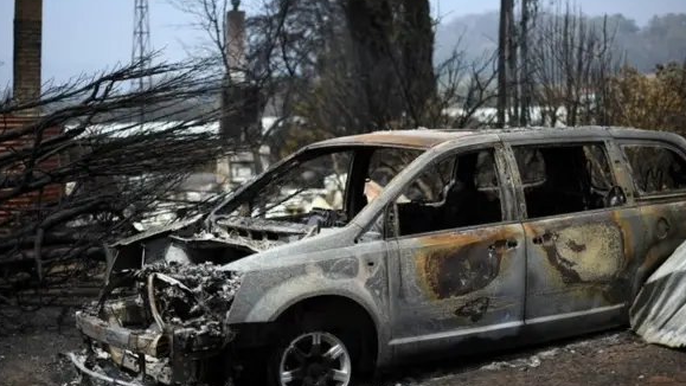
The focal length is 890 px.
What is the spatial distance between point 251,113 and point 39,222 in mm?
10848

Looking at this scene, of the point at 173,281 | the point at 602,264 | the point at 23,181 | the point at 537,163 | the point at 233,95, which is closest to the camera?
the point at 173,281

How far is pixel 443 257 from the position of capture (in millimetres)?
5336

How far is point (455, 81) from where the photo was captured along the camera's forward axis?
53.0 ft

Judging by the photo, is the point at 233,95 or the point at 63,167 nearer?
the point at 63,167

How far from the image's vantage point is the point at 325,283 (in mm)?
5001

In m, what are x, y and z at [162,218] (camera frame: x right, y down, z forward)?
(-1.86, 0.26, 9.17)

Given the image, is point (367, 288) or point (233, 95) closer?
point (367, 288)

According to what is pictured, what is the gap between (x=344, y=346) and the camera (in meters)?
5.12

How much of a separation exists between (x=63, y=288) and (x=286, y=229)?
2745 mm

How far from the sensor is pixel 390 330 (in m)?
5.21

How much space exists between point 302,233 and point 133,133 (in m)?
2.85

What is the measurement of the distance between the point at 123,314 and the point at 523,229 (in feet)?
8.40

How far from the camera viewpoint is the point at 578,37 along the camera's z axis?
50.9ft

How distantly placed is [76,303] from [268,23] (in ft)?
58.1

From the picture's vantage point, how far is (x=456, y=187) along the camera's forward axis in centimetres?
678

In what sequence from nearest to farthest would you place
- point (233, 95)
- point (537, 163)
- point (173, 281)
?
point (173, 281), point (537, 163), point (233, 95)

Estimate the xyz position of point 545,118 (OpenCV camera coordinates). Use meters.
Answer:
(3.46, -1.26, 15.19)

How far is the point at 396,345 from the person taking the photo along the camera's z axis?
5.24m

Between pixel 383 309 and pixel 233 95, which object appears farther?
pixel 233 95

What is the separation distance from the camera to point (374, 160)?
588 inches

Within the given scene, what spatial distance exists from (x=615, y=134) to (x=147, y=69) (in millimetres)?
3860

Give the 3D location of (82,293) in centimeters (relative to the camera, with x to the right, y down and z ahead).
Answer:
(-217, 83, 736)
